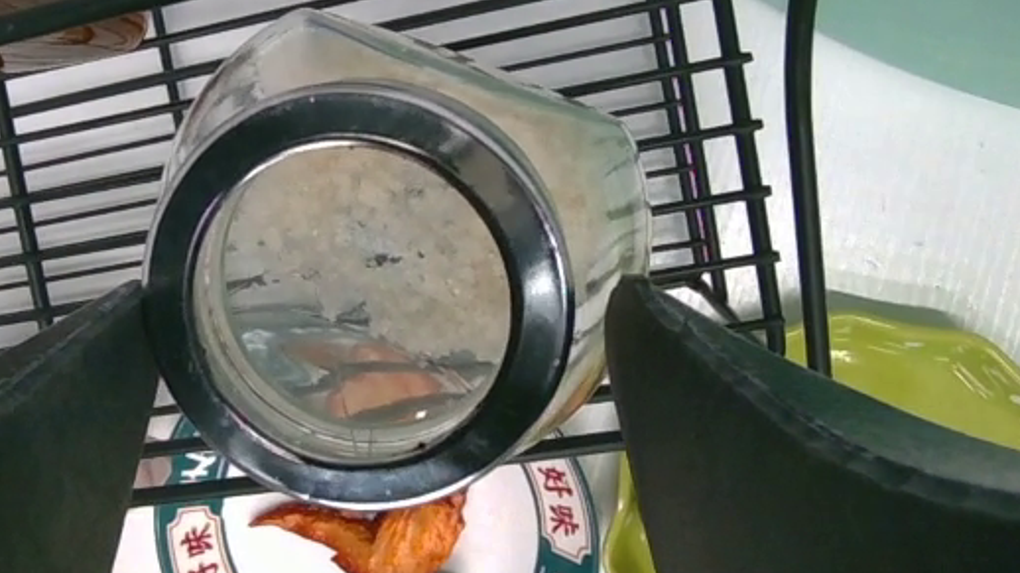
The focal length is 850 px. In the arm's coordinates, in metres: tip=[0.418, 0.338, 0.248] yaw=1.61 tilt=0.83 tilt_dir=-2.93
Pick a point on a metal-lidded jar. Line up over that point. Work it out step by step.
Metal-lidded jar: pixel (398, 239)
Where the gripper would land: (383, 294)
Error right in the picture ≈ 0.006 m
Error up in the picture ≈ 0.012 m
Picture right, in the arm's axes = (cos(yaw), sin(yaw)) = (cos(1.61), sin(1.61)) = (-0.039, 0.999)
Picture up, in the arm's axes = (-sin(yaw), cos(yaw)) = (-0.999, -0.039)
Move = error right × picture right + error up × picture up = 0.006 × (-0.039, 0.999) + 0.012 × (-0.999, -0.039) = (-0.012, 0.006) m
Goal = tip + move = (0.418, 0.338) + (-0.012, 0.006) = (0.406, 0.344) m
Length of the move = √((-0.012)² + 0.006²) = 0.013 m
Lined up already (within 0.02 m)? 0.013 < 0.02, so yes
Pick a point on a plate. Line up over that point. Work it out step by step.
Plate: pixel (932, 371)
Where the gripper would land: (383, 294)
Error right in the picture ≈ 0.183 m
Error up in the picture ≈ -0.067 m
Picture right, in the arm's axes = (cos(yaw), sin(yaw)) = (cos(1.61), sin(1.61)) = (-0.039, 0.999)
Picture up, in the arm's axes = (-sin(yaw), cos(yaw)) = (-0.999, -0.039)
Move = error right × picture right + error up × picture up = 0.183 × (-0.039, 0.999) + (-0.067) × (-0.999, -0.039) = (0.060, 0.185) m
Goal = tip + move = (0.418, 0.338) + (0.060, 0.185) = (0.478, 0.523) m
Length of the move = √(0.060² + 0.185²) = 0.194 m
Lined up already (within 0.02 m)? 0.194 ≥ 0.02, so no
